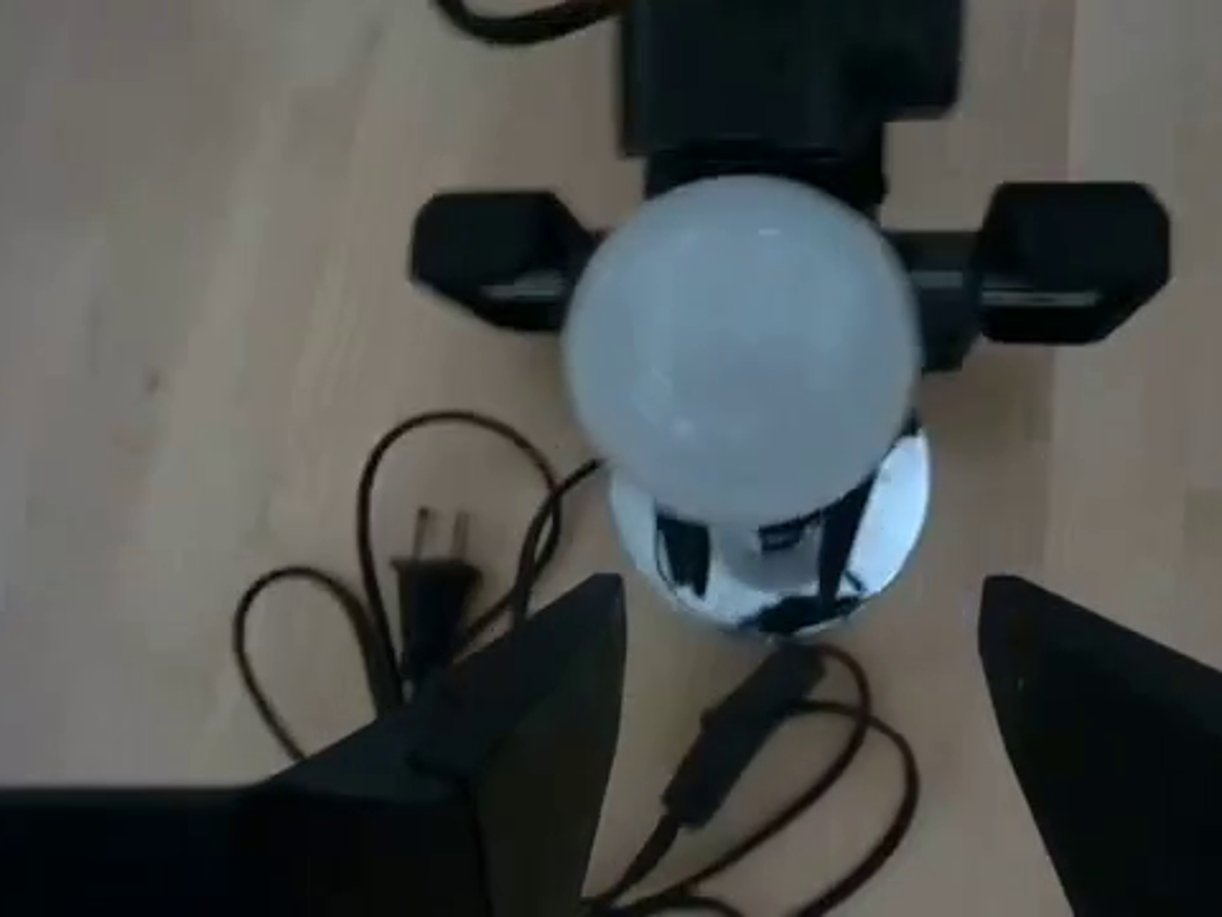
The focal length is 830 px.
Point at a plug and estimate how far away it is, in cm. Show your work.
Position in the image: (439, 576)
Edges: (398, 597), (474, 590)
Size in the image = √((474 − 398)² + (597 − 590)²) = 76 px
Real size ≈ 2.4 cm
Distance = focal length × real size ÷ size in the image = 830 × 2.4 ÷ 76 = 26.2 cm
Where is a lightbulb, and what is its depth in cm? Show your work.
Position in the image: (744, 334)
Edges: (566, 368), (918, 333)
Size in the image = √((918 − 566)² + (368 − 333)²) = 354 px
Real size ≈ 5.5 cm
Distance = focal length × real size ÷ size in the image = 830 × 5.5 ÷ 354 = 12.9 cm
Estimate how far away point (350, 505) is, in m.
0.286
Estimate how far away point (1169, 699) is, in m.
0.070
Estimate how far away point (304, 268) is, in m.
0.307
